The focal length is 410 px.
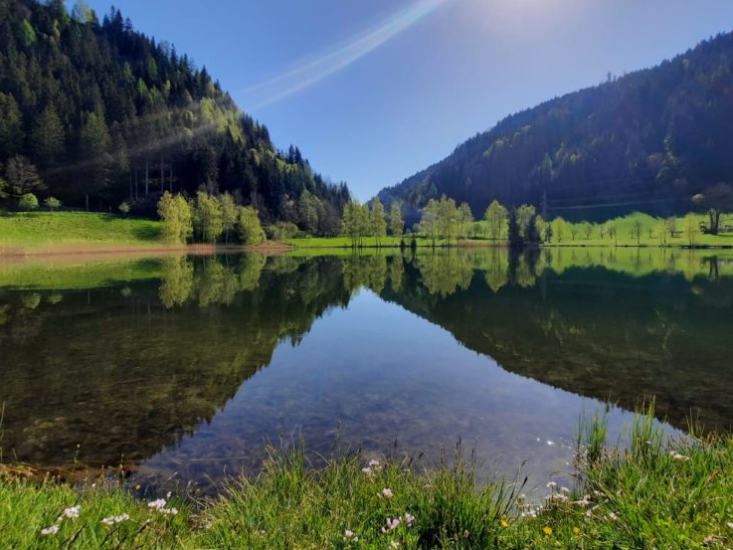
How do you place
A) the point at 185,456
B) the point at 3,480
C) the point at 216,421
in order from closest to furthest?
the point at 3,480 < the point at 185,456 < the point at 216,421

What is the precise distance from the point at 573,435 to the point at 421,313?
17767 millimetres

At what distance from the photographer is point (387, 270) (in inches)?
2499

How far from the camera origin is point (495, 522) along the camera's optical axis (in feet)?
16.6

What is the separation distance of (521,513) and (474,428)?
4556 mm

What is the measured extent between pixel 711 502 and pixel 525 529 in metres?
2.17

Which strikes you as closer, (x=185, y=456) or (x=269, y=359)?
(x=185, y=456)

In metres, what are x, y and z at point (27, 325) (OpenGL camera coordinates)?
(-17.66, -2.55, -21.67)

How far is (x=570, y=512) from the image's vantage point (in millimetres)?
5776

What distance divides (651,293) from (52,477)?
40.4 meters

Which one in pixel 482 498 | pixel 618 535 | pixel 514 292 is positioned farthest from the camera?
pixel 514 292

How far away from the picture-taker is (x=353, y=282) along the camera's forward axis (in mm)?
46512

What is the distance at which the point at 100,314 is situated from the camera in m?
25.3

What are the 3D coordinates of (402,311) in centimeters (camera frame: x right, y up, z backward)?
(256, -250, -2919)

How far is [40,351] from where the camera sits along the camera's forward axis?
17209mm

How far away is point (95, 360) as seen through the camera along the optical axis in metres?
16.4

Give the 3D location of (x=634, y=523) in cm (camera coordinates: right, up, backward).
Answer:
(283, -261, -446)

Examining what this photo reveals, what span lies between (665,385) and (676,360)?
3486 millimetres

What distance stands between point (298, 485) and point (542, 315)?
23003 mm

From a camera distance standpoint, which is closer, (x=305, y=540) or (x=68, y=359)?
(x=305, y=540)

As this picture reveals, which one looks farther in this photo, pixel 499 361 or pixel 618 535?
pixel 499 361

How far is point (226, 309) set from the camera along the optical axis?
90.7ft

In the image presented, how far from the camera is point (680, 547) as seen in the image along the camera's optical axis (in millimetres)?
3938
